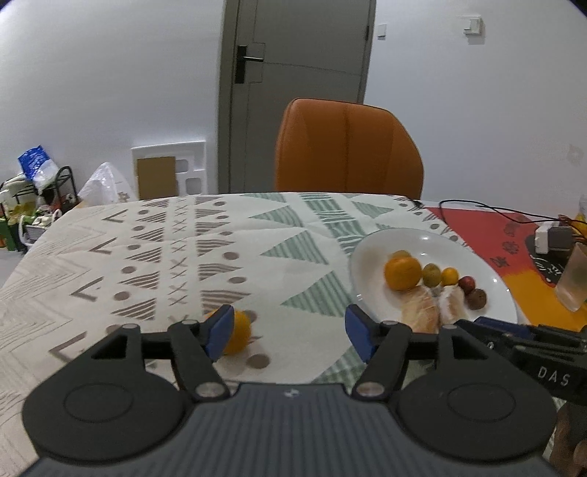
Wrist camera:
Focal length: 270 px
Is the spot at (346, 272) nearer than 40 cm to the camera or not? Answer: Yes
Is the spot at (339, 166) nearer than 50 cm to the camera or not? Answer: No
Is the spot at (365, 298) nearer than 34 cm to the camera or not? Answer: Yes
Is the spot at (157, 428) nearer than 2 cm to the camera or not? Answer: No
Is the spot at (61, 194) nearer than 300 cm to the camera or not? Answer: Yes
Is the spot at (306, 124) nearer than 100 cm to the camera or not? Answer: Yes
